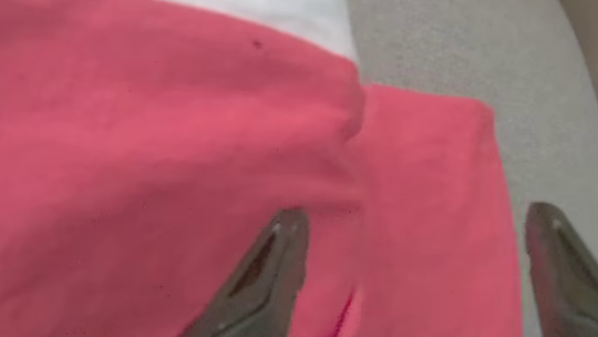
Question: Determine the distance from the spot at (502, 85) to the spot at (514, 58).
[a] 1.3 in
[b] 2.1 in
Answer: a

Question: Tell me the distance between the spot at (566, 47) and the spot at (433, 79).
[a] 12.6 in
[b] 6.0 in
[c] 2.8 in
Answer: b

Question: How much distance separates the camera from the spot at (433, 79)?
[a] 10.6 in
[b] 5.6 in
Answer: a

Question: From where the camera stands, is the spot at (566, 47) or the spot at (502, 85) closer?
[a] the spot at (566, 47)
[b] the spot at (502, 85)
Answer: b

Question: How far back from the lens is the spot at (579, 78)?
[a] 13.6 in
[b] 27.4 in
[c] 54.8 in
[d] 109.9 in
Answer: a

